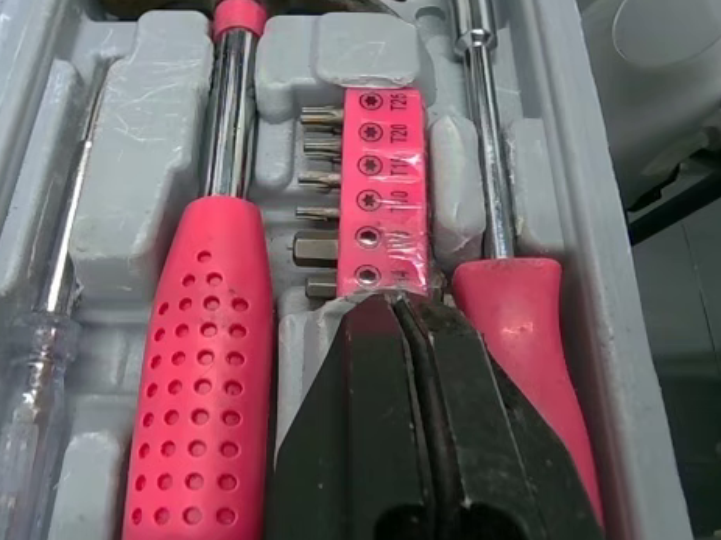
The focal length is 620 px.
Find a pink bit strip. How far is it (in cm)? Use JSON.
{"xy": [380, 189], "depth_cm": 11.2}
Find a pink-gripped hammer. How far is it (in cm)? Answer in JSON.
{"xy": [218, 346], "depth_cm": 9.7}
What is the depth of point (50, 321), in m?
0.106
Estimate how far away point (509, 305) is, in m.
0.099
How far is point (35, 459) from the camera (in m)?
0.096
